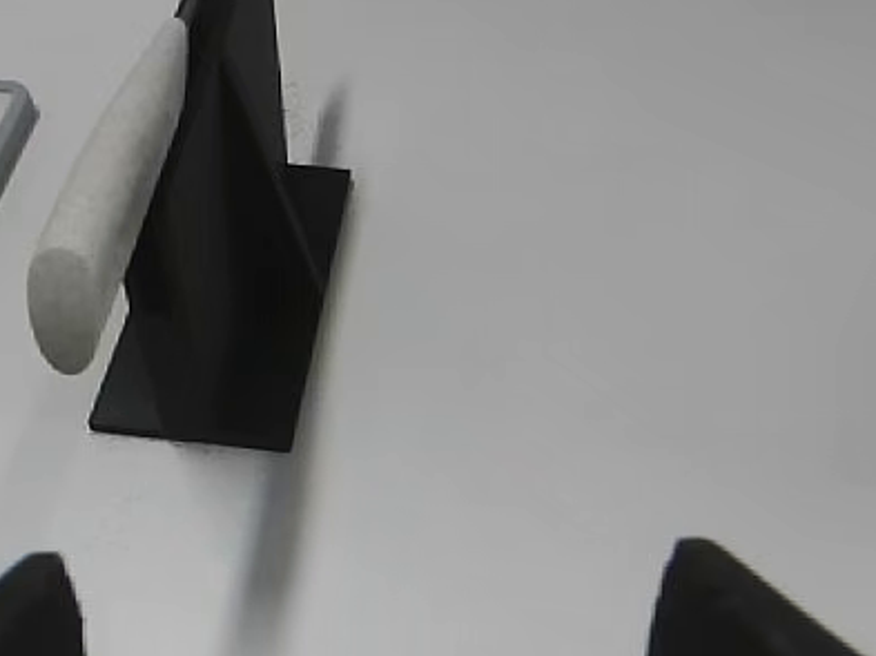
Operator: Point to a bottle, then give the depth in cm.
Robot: can't see any bottle
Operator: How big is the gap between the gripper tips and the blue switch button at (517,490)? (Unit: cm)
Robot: not in this picture
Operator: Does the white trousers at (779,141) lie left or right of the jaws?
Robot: no white trousers visible
